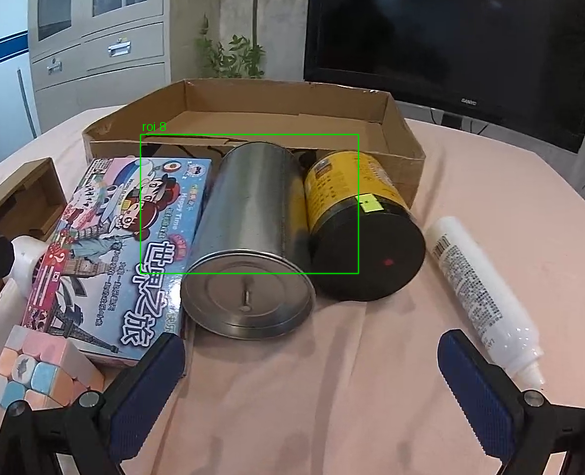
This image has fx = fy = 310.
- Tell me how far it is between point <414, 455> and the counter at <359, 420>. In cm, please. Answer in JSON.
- {"estimate_cm": 5.7}
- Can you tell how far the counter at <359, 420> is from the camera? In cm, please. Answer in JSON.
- {"estimate_cm": 21.0}
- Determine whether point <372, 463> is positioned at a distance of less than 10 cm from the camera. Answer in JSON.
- {"estimate": false}
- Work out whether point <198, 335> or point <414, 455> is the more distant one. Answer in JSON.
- {"estimate": "point <198, 335>"}
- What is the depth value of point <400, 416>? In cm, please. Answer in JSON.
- {"estimate_cm": 21.1}
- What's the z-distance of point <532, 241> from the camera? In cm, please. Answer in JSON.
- {"estimate_cm": 39.6}
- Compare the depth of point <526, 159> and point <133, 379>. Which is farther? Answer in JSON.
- {"estimate": "point <526, 159>"}
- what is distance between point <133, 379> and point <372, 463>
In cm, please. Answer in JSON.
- {"estimate_cm": 20.1}
